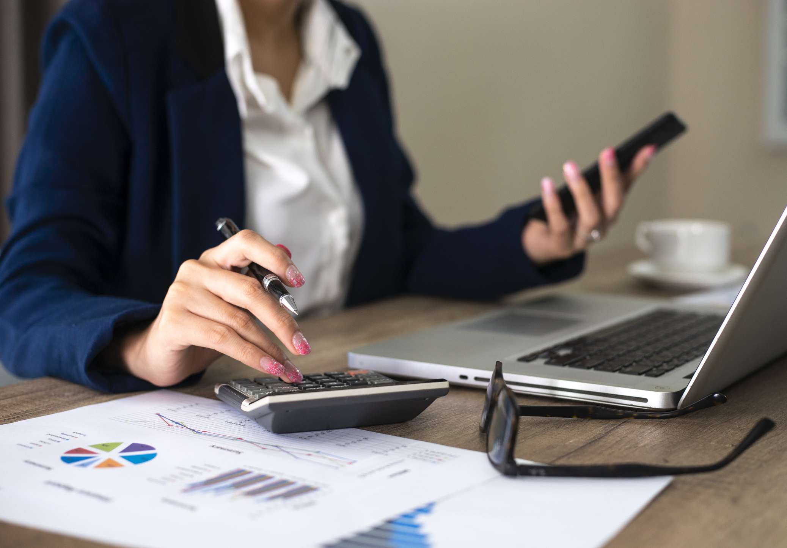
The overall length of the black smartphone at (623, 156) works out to 0.16 metres.
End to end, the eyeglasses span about 0.17 metres.
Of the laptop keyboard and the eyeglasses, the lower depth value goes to the eyeglasses.
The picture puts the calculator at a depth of 0.70 metres.
